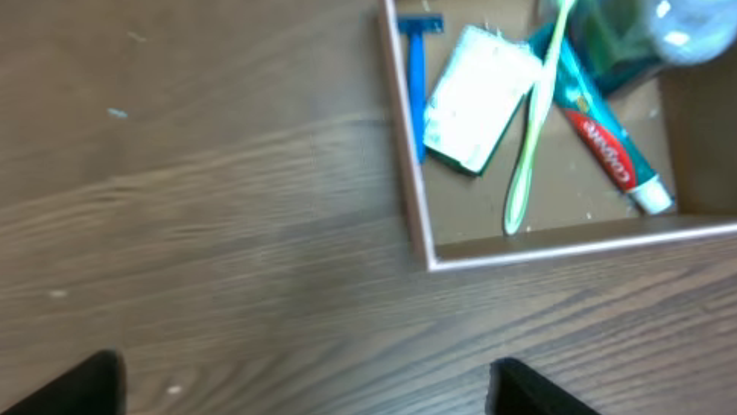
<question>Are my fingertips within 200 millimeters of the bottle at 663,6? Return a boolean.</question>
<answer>False</answer>
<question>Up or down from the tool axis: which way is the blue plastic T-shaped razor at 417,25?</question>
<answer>Up.</answer>
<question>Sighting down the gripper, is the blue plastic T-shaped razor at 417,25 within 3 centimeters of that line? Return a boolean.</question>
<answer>False</answer>
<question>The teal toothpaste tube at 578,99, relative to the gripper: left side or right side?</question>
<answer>Right.</answer>
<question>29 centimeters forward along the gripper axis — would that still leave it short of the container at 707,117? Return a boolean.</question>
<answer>False</answer>
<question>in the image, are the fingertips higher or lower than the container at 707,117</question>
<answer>Lower.</answer>
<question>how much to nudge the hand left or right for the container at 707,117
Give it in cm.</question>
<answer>Right by 24 centimeters.</answer>
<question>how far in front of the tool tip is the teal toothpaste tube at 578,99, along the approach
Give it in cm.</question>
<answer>26 centimeters.</answer>
